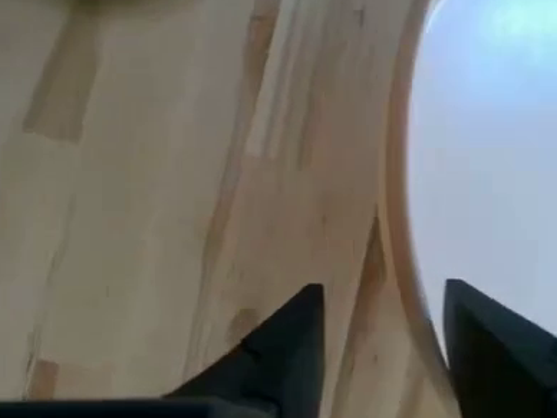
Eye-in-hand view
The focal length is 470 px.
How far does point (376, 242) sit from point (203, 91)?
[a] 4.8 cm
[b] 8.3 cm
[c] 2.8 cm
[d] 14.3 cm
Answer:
[d] 14.3 cm
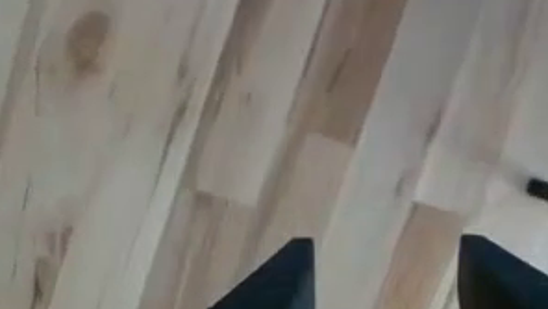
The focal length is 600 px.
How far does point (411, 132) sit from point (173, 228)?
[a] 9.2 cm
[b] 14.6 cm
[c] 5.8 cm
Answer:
[b] 14.6 cm
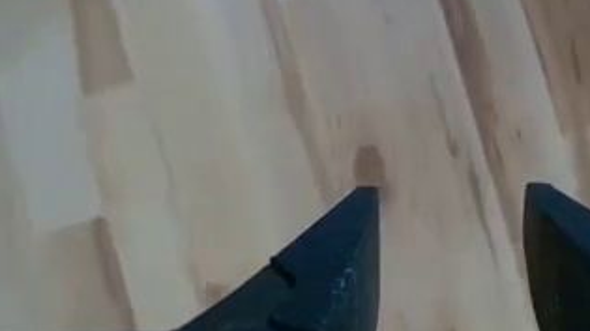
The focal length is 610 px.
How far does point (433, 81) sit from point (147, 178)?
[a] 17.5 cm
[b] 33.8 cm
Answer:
[a] 17.5 cm
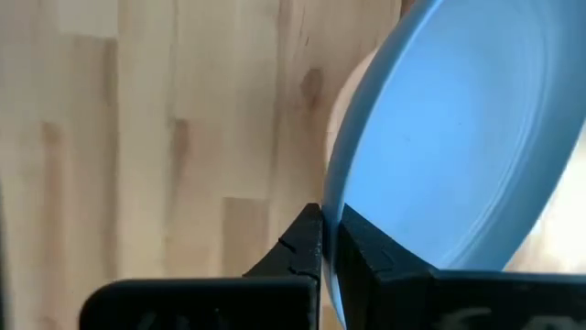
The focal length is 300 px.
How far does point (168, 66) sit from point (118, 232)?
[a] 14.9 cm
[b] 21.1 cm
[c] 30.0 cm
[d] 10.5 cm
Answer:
[a] 14.9 cm
